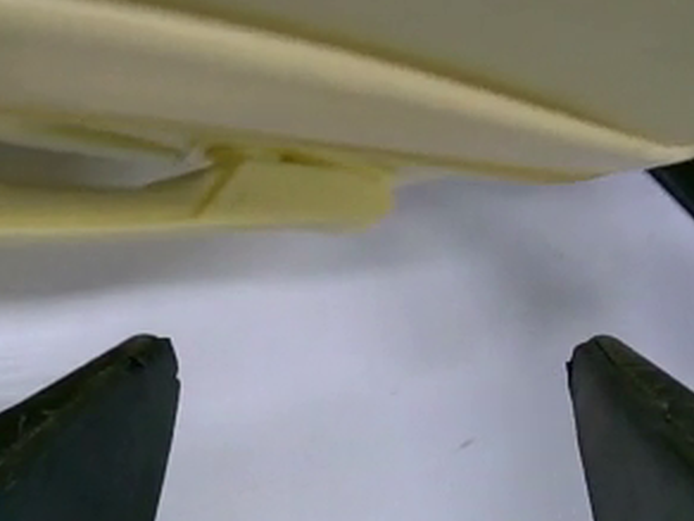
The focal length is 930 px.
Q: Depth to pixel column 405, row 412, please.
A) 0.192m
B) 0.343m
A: B) 0.343m
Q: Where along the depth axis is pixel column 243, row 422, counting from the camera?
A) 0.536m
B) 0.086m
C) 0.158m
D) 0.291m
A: D) 0.291m
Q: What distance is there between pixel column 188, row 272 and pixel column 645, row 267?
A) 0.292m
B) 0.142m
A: A) 0.292m
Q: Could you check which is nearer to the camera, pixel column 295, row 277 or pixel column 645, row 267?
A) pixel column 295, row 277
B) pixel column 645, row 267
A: A) pixel column 295, row 277
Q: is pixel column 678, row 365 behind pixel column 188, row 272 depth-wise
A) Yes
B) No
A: A) Yes
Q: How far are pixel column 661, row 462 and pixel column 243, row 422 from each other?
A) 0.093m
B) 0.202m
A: B) 0.202m
